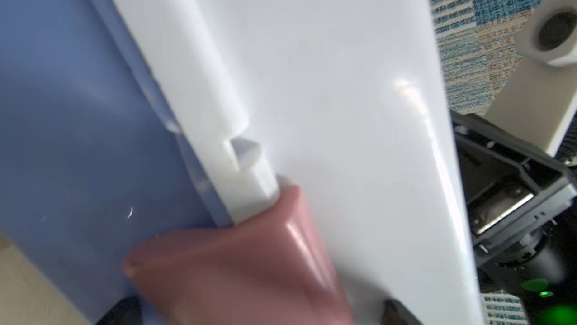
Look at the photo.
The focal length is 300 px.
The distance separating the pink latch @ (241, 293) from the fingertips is 2.2 centimeters.
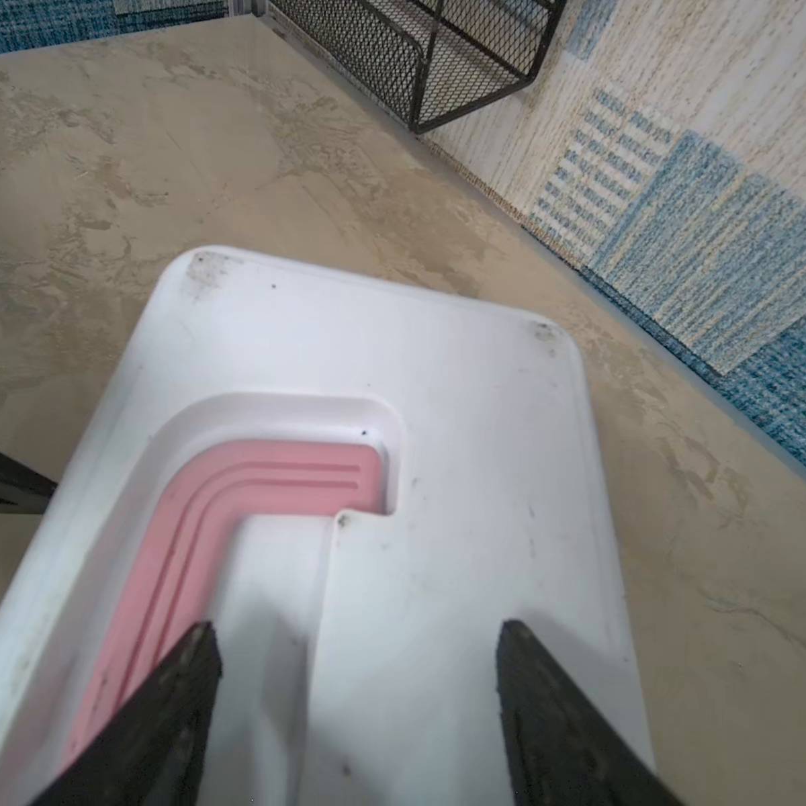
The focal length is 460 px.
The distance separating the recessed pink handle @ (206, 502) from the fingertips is 4.9 centimeters.
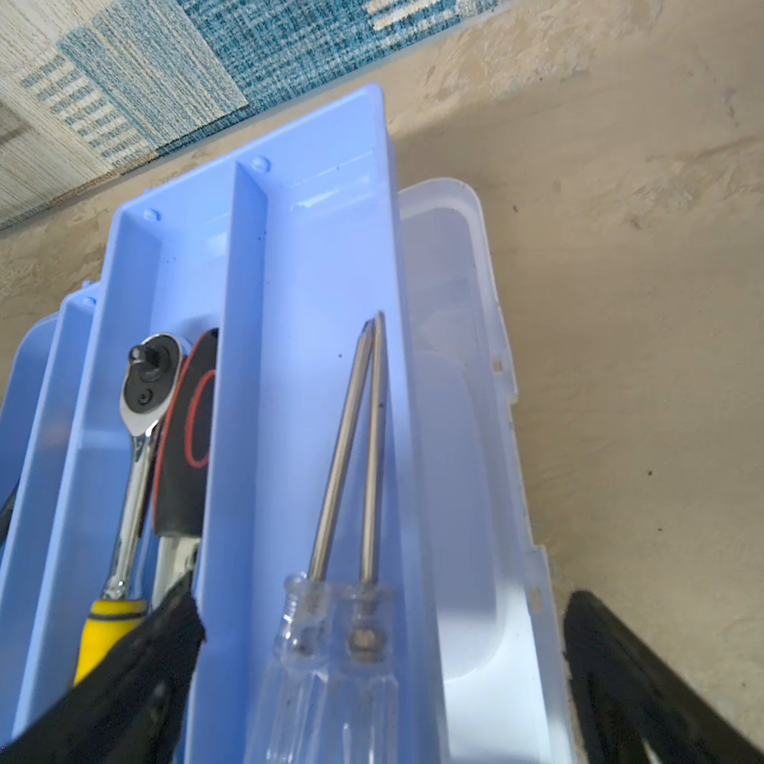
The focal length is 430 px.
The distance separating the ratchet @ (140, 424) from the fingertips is 10.3 centimeters.
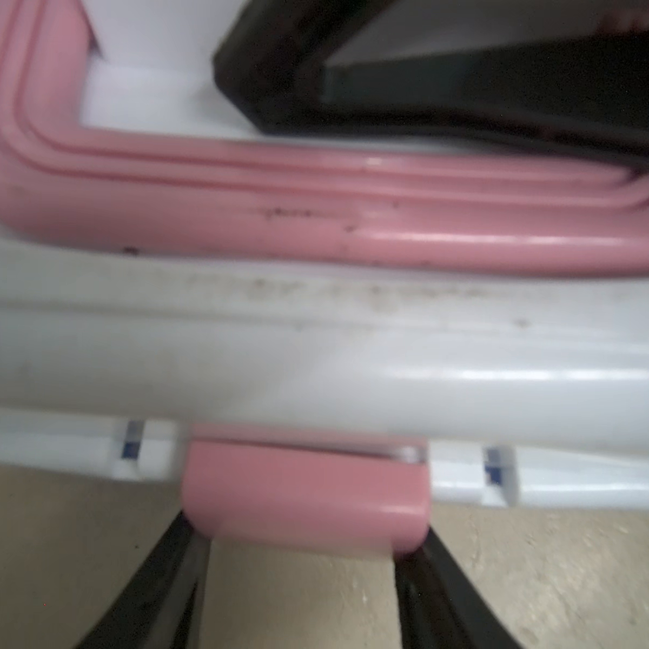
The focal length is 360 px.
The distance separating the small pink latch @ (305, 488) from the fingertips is 3.2 centimeters.
